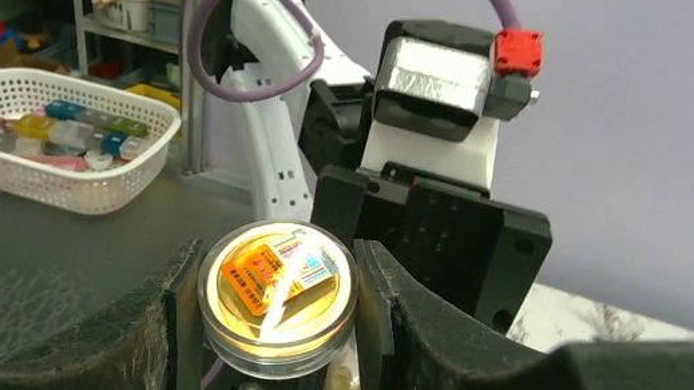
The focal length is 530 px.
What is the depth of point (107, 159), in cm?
80.2
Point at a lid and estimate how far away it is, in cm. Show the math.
Location: (276, 285)
Opposite edges: (278, 222), (278, 378)
Span in pixels = 378 - 222 = 156 px
Actual span ≈ 4.0 cm
Depth = focal length × actual span / span in pixels = 530 × 4.0 / 156 = 13.6 cm
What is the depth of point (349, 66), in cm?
41.6
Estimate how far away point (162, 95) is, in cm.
244.9
